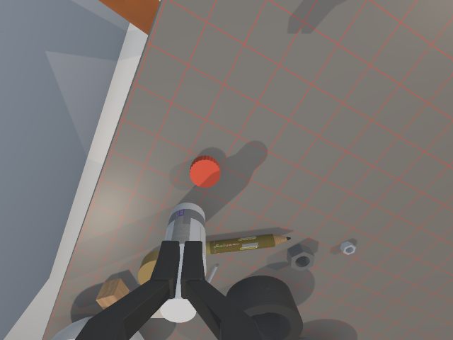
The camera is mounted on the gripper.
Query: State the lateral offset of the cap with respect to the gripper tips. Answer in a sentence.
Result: Taken left-right from the claw, the cap is located 0.013 metres right.
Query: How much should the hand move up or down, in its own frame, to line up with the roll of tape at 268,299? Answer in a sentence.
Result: For the arm to point straight at the roll of tape at 268,299, its up/down shift in the gripper's own frame is 0.204 metres down.
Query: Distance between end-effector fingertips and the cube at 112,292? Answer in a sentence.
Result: Measured from the fingertips, the cube at 112,292 is 0.280 metres away.
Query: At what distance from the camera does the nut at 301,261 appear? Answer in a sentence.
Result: From the viewpoint of this photo, the nut at 301,261 is 0.331 metres away.
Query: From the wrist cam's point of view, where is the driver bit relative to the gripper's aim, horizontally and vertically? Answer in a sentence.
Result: To face the driver bit head-on, the hand should translate 0.026 metres right and 0.194 metres down.
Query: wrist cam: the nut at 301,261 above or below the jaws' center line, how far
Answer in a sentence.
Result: Viewed through the wrist-mounted camera, the nut at 301,261 is displaced vertically from the gripper's boresight by 0.167 metres down.
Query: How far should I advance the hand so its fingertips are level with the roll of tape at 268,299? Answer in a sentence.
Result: For the fingertips to be even with the roll of tape at 268,299, the arm must advance 0.125 metres.
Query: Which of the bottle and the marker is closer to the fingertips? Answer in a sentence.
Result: Looking at the marker and the bottle, the one closer to the robot's fingers is the bottle.
